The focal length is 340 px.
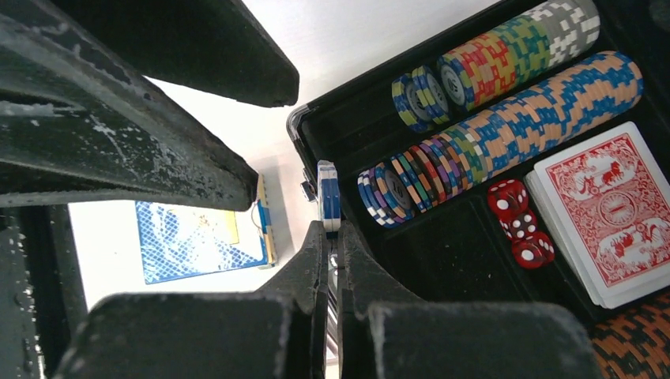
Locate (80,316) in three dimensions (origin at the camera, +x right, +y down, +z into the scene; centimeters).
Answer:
(-19.9, 9.8, 26.0)

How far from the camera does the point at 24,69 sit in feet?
0.182

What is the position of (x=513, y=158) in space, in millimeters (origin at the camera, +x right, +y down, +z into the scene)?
(103, -18, 199)

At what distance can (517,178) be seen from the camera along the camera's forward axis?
0.705 feet

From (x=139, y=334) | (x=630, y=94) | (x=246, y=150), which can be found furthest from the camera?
(x=246, y=150)

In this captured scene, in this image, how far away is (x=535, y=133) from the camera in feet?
0.637

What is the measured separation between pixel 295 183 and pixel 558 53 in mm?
188

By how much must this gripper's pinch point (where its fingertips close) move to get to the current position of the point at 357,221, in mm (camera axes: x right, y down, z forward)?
(14, 3, 62)

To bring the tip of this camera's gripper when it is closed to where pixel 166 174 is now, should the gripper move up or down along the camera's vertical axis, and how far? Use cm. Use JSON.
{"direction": "up", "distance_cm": 2.0}

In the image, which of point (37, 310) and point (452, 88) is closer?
point (452, 88)

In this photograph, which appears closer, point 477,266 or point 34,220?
point 477,266

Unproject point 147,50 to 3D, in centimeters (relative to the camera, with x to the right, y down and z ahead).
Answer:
(-5.8, -4.2, 10.3)

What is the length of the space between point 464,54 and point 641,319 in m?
0.182

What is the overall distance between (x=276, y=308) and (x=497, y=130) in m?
0.196

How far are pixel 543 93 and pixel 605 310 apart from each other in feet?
0.445

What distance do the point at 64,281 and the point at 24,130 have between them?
0.267m

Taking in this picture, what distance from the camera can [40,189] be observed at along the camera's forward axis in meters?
0.075

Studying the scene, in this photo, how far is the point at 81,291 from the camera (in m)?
0.262

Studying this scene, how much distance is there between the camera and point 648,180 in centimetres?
20.0

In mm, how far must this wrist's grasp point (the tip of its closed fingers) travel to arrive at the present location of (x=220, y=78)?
76

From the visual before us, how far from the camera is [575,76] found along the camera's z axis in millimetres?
196

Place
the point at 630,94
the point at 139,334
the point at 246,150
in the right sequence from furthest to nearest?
1. the point at 246,150
2. the point at 630,94
3. the point at 139,334

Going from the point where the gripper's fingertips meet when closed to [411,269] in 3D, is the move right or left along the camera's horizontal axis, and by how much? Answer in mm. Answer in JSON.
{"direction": "right", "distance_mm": 51}

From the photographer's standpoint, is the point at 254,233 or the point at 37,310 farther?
the point at 37,310

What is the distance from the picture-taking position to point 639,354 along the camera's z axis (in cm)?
17.9

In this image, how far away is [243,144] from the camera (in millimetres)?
259

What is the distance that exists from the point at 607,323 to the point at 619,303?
0.014 m
